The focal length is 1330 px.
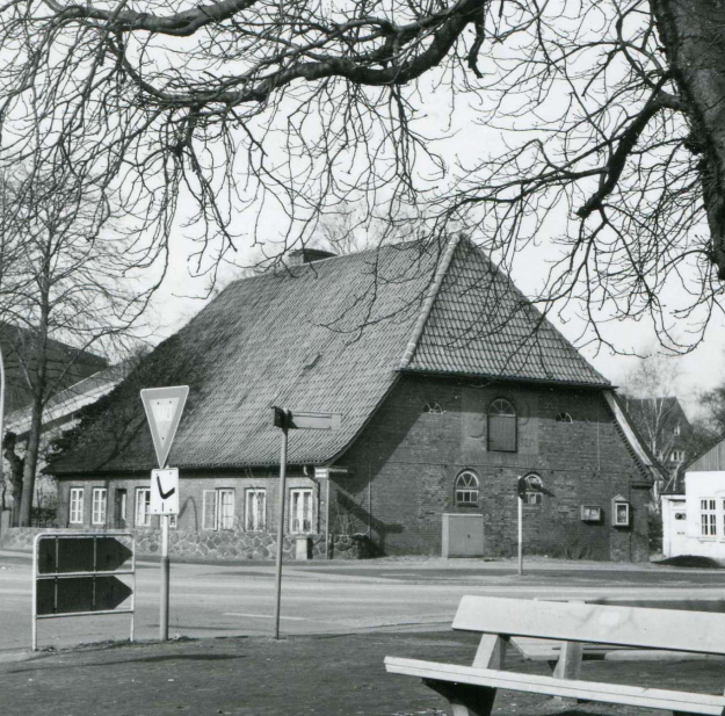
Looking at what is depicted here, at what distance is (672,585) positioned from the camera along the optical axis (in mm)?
28291

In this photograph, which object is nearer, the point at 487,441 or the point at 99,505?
the point at 487,441

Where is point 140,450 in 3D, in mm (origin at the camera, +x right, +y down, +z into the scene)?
(-7287, 3052, 43539)

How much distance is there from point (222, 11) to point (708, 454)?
4920cm

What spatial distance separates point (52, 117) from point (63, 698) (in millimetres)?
3860

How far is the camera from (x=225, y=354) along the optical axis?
43.7m

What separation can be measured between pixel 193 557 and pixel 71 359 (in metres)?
8.95

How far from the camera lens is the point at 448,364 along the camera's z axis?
36.6 meters

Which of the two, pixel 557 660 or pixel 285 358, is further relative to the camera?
pixel 285 358

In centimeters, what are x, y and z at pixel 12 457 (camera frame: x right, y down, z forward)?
(-1319, 376, 4971)

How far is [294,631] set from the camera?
14377 millimetres

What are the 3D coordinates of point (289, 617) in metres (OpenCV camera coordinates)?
(-0.90, 3.21, 16.43)

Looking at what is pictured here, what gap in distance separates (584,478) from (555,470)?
113cm

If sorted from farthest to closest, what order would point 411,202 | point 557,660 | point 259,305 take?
point 259,305, point 411,202, point 557,660

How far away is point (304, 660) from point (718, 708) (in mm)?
5564

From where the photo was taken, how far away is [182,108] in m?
9.10

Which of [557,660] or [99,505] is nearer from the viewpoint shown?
[557,660]

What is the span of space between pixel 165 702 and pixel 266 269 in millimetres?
3122

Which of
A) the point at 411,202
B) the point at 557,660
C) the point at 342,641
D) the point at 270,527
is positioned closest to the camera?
the point at 557,660

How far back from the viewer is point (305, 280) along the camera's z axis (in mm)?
42959

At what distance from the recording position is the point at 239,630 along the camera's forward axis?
14251 mm

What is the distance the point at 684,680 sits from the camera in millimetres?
9592

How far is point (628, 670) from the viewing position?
408 inches
